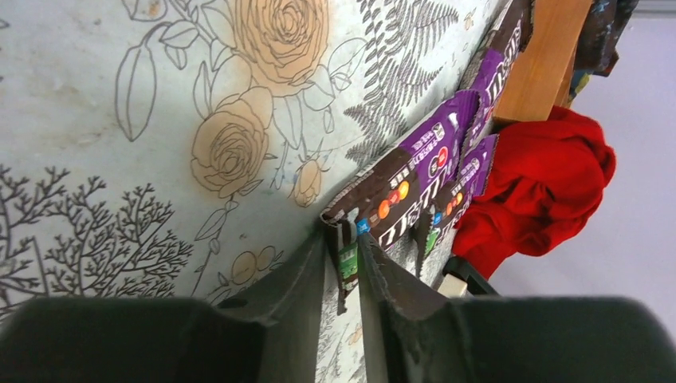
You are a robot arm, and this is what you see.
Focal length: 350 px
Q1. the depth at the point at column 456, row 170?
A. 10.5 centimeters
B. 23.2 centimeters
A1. B

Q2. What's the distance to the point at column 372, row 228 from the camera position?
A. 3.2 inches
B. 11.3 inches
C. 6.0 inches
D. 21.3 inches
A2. C

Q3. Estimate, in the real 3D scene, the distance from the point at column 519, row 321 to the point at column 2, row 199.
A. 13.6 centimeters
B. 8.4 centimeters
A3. B

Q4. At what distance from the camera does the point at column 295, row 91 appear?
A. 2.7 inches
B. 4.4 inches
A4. B

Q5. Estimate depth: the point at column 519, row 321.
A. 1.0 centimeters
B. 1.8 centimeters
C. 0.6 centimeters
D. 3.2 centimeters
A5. D

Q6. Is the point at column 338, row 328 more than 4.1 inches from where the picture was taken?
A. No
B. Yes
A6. B

